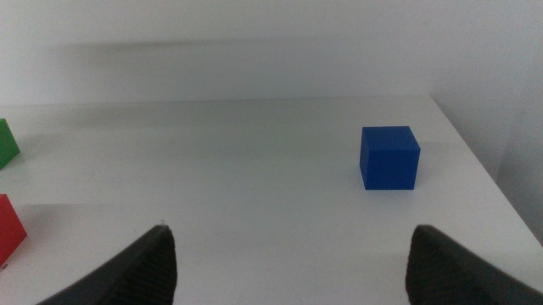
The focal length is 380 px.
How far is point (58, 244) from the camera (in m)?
0.366
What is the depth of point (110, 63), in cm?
63.0
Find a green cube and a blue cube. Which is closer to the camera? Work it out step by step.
Green cube: at (10, 151), depth ≈ 50.2 cm
Blue cube: at (389, 148), depth ≈ 38.8 cm
Depths: 38.8 < 50.2
Closer: blue cube
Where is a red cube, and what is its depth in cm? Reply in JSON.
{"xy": [12, 230], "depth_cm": 35.3}
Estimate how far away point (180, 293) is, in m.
0.313
